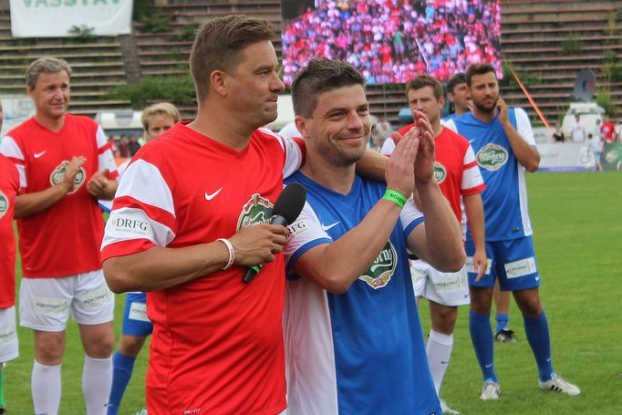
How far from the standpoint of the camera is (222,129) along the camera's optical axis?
11.2ft

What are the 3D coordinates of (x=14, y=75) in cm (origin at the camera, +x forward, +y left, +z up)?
(4312, 1261, 562)

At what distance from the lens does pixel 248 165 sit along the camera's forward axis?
3.43m

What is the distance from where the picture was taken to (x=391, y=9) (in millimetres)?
41656

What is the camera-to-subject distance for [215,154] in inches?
132

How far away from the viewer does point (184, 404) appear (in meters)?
3.30

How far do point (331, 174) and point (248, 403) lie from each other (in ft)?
2.79

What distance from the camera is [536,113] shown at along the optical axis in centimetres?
4178

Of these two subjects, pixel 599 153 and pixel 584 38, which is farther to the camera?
pixel 584 38

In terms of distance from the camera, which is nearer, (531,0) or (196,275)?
(196,275)

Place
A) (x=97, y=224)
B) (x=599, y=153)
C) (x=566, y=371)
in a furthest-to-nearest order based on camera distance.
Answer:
(x=599, y=153) → (x=566, y=371) → (x=97, y=224)

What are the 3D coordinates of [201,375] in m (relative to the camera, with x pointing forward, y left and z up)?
(3.30, 0.36, -0.55)

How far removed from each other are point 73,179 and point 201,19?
42.0 meters

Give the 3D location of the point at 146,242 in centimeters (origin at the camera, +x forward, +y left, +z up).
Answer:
(313, 51, -11)

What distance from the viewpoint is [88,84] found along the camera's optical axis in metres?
44.0

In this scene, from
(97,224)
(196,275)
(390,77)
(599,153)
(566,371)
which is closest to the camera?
(196,275)

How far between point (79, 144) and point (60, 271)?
80 cm

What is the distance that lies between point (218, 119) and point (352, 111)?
455 millimetres

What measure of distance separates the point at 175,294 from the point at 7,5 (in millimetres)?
47144

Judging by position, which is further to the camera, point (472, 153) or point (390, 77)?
point (390, 77)

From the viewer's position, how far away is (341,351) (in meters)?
3.47

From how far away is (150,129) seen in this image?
6.62 m

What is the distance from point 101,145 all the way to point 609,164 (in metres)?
27.2
